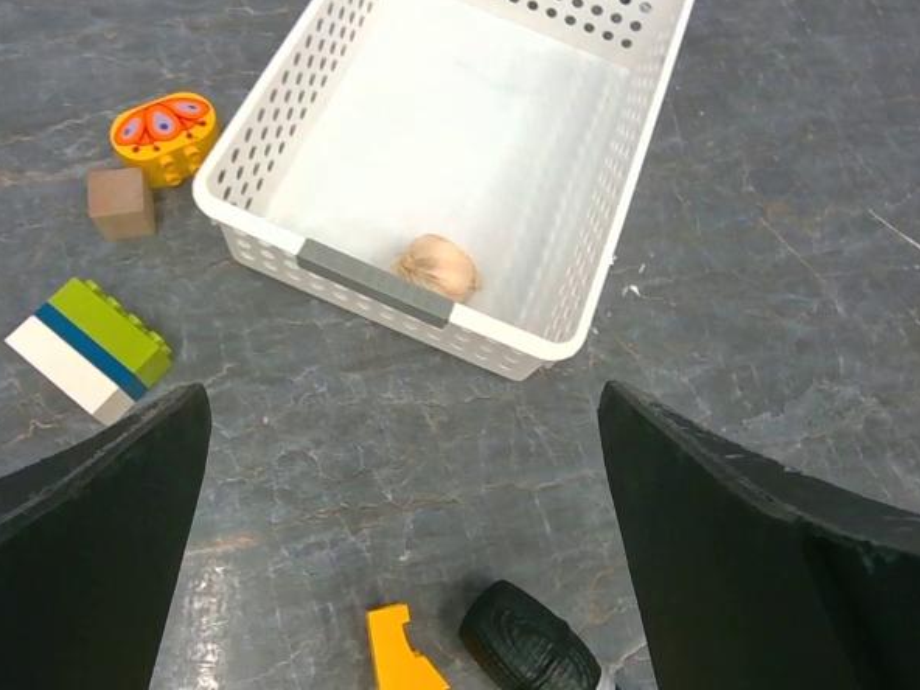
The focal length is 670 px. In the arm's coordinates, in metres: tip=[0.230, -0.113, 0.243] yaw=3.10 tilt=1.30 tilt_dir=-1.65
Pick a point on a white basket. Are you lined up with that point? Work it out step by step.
White basket: at (445, 115)
Spot straight below the gripper: (352, 528)
Offset right in the image: about 0.057 m
Offset up in the image: about 0.274 m
Image right, in the arm's axes = (cos(yaw), sin(yaw)) = (cos(3.10), sin(3.10)) = (-0.999, 0.042)
Image up, in the arm's axes = (-sin(yaw), cos(yaw)) = (-0.042, -0.999)
Move = offset right * image right + offset up * image up = 0.057 * (-0.999, 0.042) + 0.274 * (-0.042, -0.999) = (-0.068, -0.271) m
Target = tip + move = (0.230, -0.113) + (-0.068, -0.271) = (0.162, -0.384) m
Length of the move = sqrt((-0.068)^2 + (-0.271)^2) = 0.279 m
Lined up (within 0.02 m)? 0.279 >= 0.02, so no
